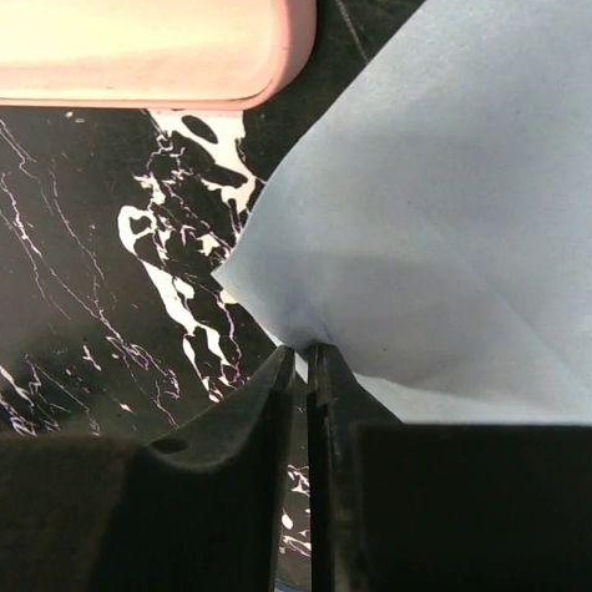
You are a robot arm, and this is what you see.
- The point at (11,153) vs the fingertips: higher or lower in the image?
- higher
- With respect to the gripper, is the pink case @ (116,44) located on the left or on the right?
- left
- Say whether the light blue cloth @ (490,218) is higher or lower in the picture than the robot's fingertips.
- higher
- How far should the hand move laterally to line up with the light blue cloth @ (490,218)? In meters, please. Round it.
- right by 0.04 meters
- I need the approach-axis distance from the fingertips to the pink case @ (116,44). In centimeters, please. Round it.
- 3 centimeters
